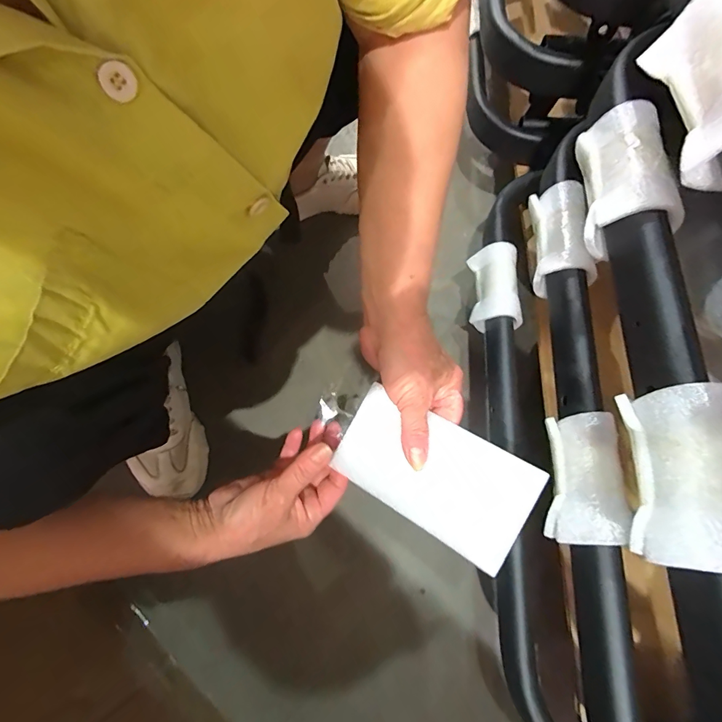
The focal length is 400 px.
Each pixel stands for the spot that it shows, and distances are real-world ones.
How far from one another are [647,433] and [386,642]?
1.230ft

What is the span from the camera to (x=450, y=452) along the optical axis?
30.5 centimetres

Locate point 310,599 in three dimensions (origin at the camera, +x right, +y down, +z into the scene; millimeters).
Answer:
(-57, 268, 450)

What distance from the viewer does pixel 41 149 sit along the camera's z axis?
13.8cm

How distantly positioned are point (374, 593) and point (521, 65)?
2.051ft

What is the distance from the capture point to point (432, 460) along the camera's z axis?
30.8cm

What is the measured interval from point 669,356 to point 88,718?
0.453 metres

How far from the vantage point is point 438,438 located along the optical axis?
0.309 meters

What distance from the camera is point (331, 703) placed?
0.419m

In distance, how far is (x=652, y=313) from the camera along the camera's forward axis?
0.217m

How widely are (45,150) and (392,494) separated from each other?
0.279 metres

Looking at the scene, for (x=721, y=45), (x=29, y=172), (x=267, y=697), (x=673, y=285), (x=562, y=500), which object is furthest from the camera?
(x=267, y=697)

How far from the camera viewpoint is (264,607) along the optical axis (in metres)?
0.446

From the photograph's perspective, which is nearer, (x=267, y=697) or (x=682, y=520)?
(x=682, y=520)

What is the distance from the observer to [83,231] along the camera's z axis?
0.511 feet

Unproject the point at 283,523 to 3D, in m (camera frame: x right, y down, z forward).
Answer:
(-0.060, 0.125, 0.309)

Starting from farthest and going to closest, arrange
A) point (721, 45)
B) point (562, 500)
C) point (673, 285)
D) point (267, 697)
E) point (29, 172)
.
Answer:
point (267, 697) → point (562, 500) → point (673, 285) → point (721, 45) → point (29, 172)

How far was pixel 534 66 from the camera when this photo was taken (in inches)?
17.73

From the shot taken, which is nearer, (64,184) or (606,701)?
(64,184)

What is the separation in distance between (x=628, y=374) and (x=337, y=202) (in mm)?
488

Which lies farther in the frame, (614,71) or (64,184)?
(614,71)

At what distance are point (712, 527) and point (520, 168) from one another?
45.6 cm

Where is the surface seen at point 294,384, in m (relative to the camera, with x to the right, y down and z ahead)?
(-0.089, 0.032, 0.535)
